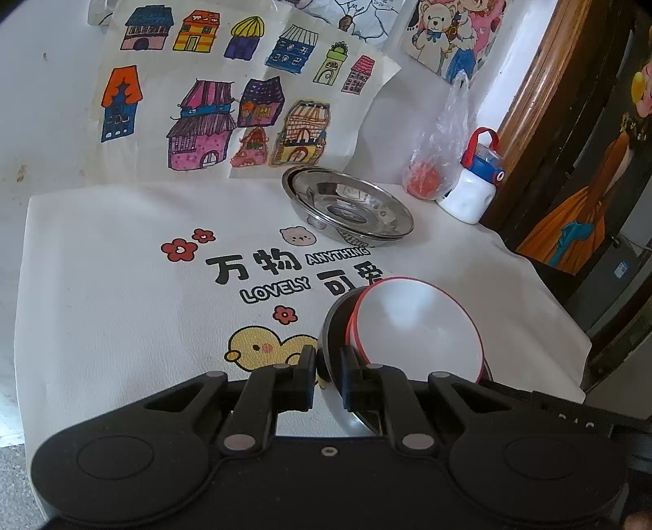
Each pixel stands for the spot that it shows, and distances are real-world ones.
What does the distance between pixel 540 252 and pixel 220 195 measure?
3.573ft

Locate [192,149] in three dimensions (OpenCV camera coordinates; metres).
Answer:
(-0.161, -0.155, 0.311)

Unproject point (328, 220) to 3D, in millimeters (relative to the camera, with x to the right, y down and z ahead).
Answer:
(0, -62, 309)

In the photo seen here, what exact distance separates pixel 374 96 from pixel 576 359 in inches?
21.14

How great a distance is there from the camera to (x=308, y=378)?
0.337ft

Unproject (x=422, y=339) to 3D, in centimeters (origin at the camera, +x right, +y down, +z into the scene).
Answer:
(6.1, 3.8, 19.0)

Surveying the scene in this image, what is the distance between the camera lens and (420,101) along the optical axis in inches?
18.29

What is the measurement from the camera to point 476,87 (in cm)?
51.5

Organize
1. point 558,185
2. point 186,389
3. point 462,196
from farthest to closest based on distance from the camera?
point 558,185
point 462,196
point 186,389

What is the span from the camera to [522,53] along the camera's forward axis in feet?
1.464

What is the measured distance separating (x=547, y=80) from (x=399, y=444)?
0.756 meters

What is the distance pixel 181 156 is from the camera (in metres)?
0.307

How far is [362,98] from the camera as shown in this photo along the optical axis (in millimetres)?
399

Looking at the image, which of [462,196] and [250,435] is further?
[462,196]

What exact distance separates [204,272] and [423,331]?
0.571 feet

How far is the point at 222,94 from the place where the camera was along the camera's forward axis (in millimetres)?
278

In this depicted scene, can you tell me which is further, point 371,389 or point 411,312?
point 411,312

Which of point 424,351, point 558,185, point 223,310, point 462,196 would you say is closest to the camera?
point 424,351

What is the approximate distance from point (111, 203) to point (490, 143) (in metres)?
0.690

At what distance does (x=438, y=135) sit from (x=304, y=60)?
27.5 cm

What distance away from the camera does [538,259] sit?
955mm

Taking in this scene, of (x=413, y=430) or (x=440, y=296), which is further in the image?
(x=440, y=296)

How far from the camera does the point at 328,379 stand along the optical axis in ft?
0.485
